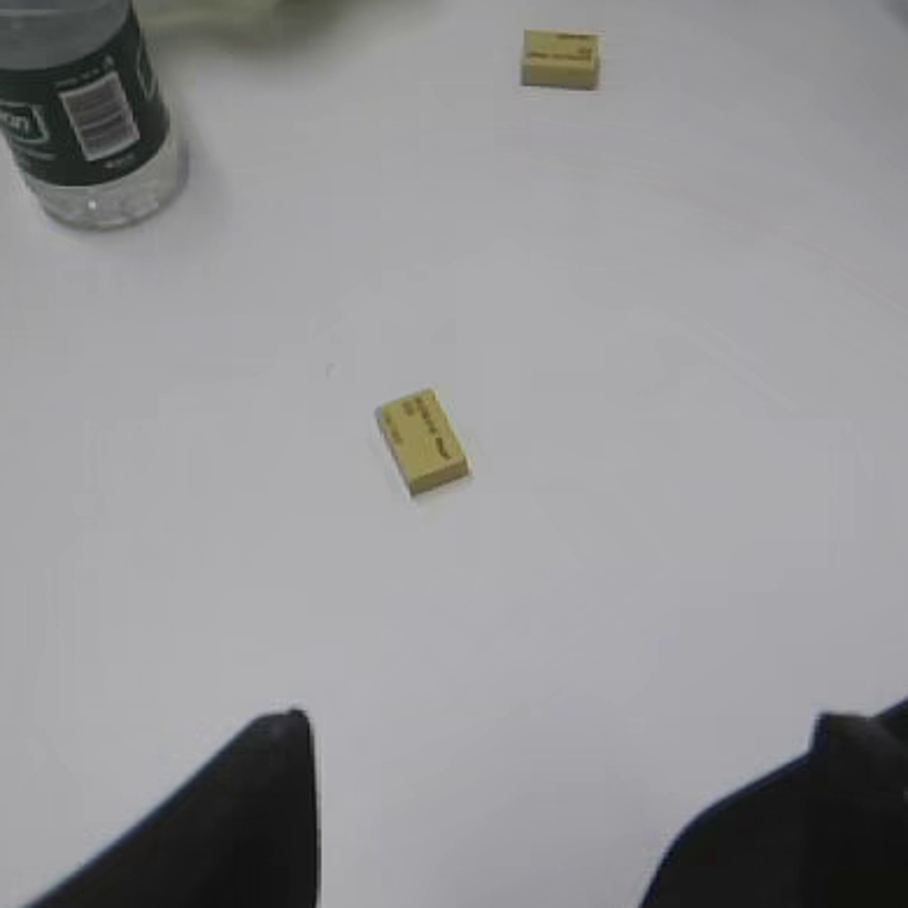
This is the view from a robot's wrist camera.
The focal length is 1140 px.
1. Based on the hand-eye camera, up or down to aim at the bottle? Answer in a sentence.
Move the hand up.
2. Where is the bottle left-right relative to the gripper fingers, and how far? Tell me briefly.
Just about 0.160 meters to the left.
3. how far forward along the approach axis is the bottle relative to the finger tips
Tell me briefly.
Approximately 0.304 meters.
